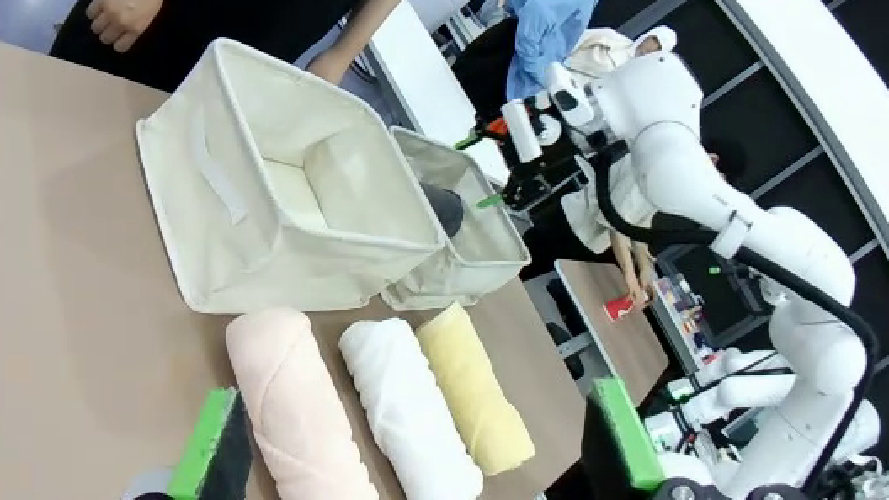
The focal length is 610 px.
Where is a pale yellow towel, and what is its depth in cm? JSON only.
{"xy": [489, 423], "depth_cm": 69.8}
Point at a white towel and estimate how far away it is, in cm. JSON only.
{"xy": [411, 421], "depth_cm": 57.5}
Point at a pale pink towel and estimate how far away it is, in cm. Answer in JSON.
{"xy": [298, 418], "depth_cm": 45.6}
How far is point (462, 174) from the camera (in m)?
1.031
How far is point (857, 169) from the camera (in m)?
3.206
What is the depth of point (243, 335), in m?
0.485
